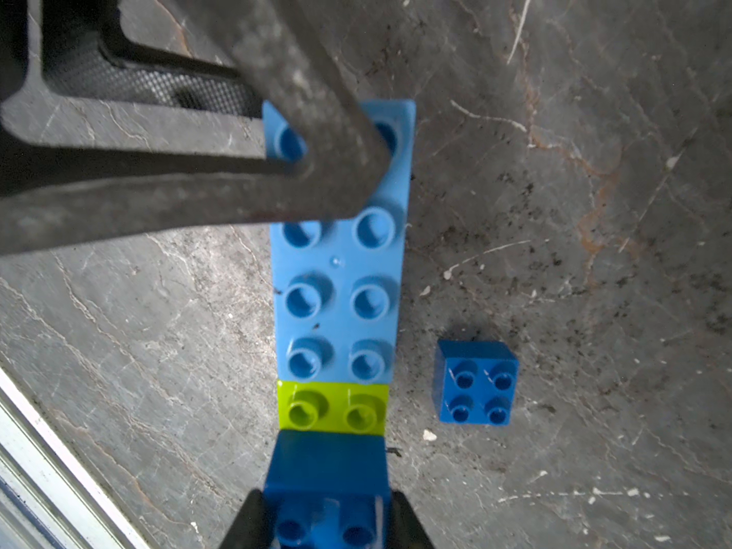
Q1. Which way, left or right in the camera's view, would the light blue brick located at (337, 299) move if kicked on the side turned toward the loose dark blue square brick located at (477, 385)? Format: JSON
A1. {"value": "left"}

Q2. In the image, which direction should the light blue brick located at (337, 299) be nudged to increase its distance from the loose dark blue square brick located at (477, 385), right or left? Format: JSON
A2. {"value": "left"}

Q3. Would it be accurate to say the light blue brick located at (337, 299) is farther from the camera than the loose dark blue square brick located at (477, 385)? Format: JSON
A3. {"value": "no"}

